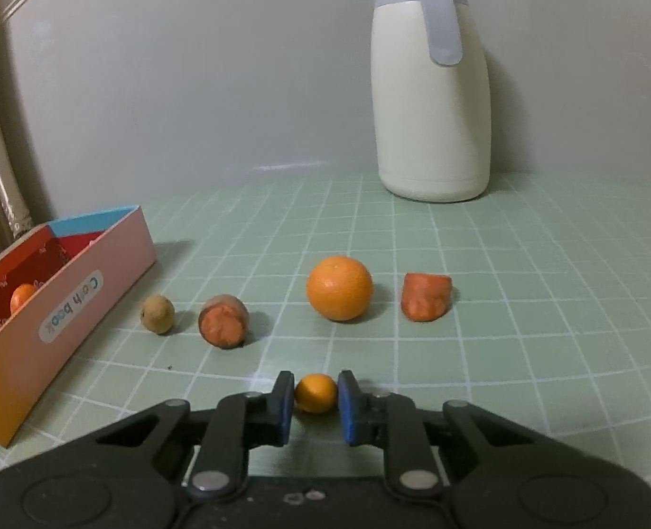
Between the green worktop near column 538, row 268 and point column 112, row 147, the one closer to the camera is the green worktop near column 538, row 268.
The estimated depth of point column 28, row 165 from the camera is 57cm.
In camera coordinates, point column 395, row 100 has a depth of 31cm.
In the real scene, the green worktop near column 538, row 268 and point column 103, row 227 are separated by 40cm, point to point.
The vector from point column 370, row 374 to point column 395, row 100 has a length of 26cm.
